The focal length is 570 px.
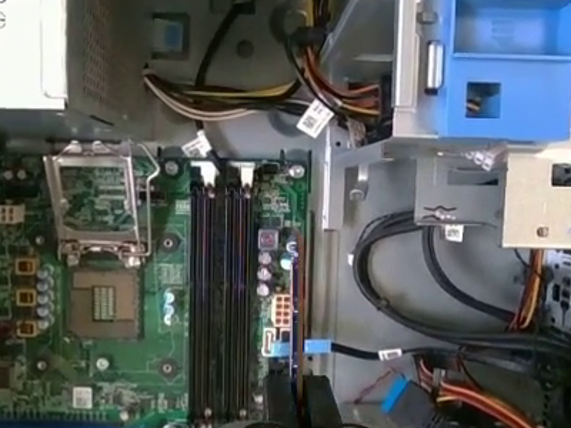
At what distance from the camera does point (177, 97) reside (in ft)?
1.029

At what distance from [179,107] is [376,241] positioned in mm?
141

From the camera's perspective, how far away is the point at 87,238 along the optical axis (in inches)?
12.39

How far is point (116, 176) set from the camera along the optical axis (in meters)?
0.320

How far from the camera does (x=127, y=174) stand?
11.74 inches

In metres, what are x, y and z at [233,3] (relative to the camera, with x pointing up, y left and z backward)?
(0.121, 0.030, -0.328)

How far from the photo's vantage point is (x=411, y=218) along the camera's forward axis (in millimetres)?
335

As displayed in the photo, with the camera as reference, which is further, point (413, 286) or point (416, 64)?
point (413, 286)

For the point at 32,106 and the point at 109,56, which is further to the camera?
the point at 109,56

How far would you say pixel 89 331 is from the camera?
1.054 ft

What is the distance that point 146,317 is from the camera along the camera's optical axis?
12.82 inches

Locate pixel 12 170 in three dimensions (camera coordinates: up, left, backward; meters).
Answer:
(0.025, 0.156, -0.316)

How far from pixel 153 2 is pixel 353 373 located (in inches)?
9.90

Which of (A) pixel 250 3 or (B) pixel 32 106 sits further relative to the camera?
(A) pixel 250 3

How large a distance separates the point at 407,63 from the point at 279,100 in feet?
0.497

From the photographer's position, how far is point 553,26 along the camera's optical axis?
180 millimetres

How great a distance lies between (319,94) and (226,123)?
6.7cm

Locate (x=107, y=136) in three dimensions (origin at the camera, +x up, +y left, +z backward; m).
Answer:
(0.038, 0.087, -0.275)

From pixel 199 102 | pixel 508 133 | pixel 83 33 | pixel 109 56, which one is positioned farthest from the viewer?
pixel 199 102

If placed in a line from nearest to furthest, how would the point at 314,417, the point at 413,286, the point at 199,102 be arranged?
the point at 314,417, the point at 199,102, the point at 413,286

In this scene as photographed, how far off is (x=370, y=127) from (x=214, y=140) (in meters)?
0.090

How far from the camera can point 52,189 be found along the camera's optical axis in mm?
298

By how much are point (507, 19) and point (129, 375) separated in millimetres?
269
